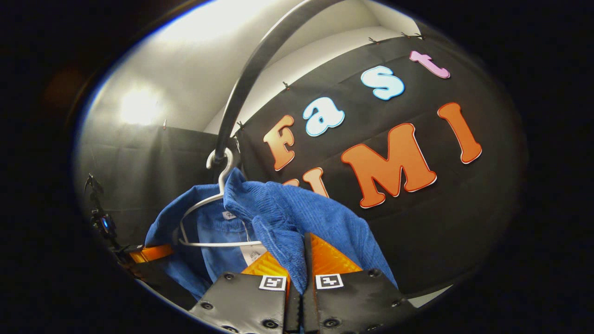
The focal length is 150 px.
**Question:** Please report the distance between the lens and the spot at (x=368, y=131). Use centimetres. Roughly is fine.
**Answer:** ~63 centimetres

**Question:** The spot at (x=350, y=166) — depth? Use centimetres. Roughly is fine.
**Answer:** ~67 centimetres

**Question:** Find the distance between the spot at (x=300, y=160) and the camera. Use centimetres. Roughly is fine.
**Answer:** ~83 centimetres

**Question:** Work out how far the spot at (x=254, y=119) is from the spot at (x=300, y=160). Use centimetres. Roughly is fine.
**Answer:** ~59 centimetres

